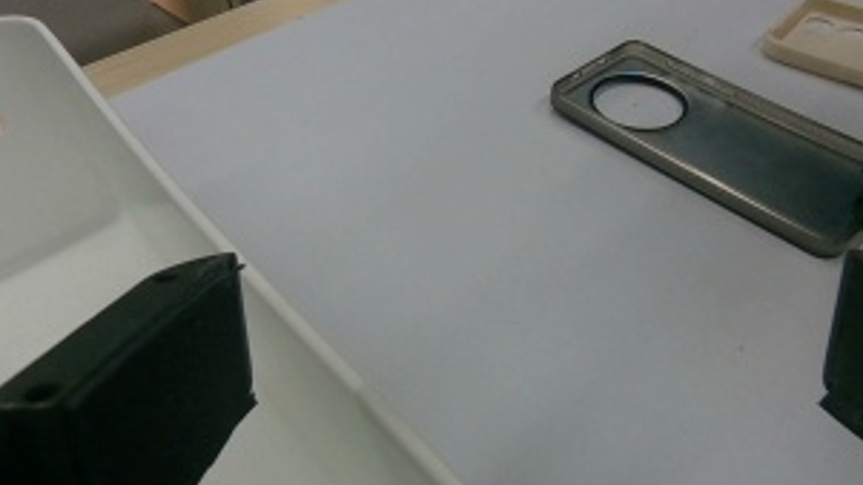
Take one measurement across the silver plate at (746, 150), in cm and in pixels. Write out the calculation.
Physical size ≈ 16.4 cm
Edge pixels: (578, 69), (852, 206)
Size in pixels = √((852 − 578)² + (206 − 69)²) = 306 px
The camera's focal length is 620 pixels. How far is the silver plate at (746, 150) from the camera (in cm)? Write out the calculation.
Depth = focal length × physical size ÷ size in pixels = 620 × 16.4 ÷ 306 = 33.2 cm
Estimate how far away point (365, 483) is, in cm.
15.2
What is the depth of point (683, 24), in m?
0.417
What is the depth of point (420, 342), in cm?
23.6
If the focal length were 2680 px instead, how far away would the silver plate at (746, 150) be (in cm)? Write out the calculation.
Depth = focal length × physical size ÷ size in pixels = 2680 × 16.4 ÷ 306 = 143.6 cm
